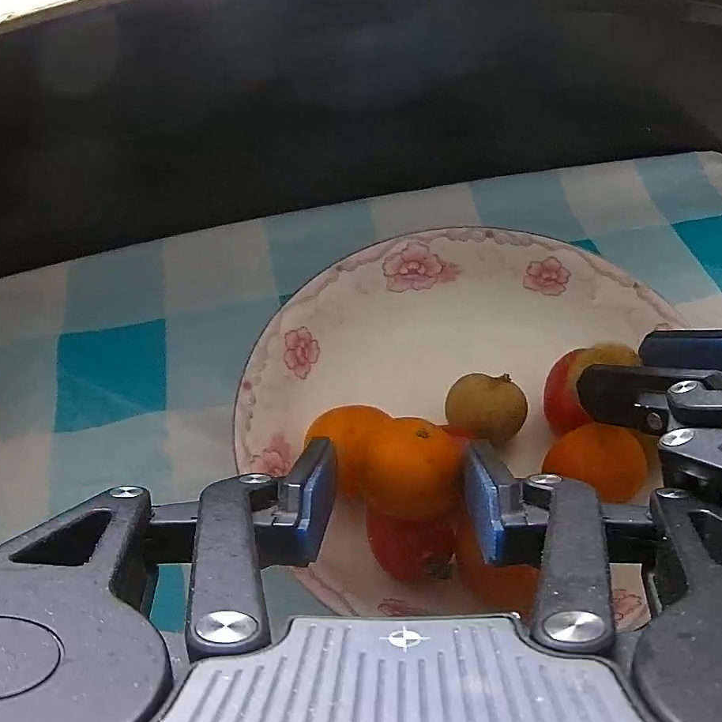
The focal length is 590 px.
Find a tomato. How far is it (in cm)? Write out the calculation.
Position in the image: (415, 550)
Endpoints: (368, 539), (451, 557)
Size in pixels = √((451 − 368)² + (557 − 539)²) = 85 px
Real size ≈ 2.5 cm
Depth = focal length × real size / size in pixels = 590 × 2.5 / 85 = 17.4 cm
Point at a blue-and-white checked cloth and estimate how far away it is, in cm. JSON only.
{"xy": [113, 358], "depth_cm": 24.0}
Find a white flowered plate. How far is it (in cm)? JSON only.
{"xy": [415, 312], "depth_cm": 24.6}
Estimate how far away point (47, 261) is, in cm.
27.2
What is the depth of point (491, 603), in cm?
15.6
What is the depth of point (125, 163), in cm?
24.7
